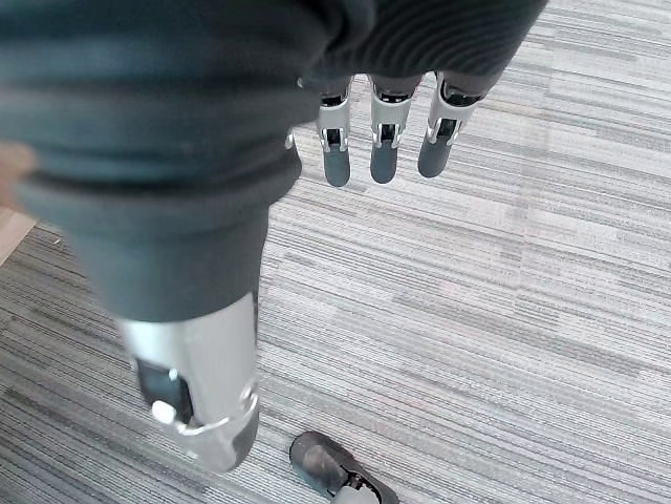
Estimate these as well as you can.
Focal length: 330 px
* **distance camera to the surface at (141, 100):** 39mm.
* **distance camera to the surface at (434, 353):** 509mm.
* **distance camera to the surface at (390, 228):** 602mm.
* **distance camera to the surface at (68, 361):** 553mm.
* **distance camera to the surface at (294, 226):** 623mm.
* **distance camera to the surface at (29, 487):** 485mm.
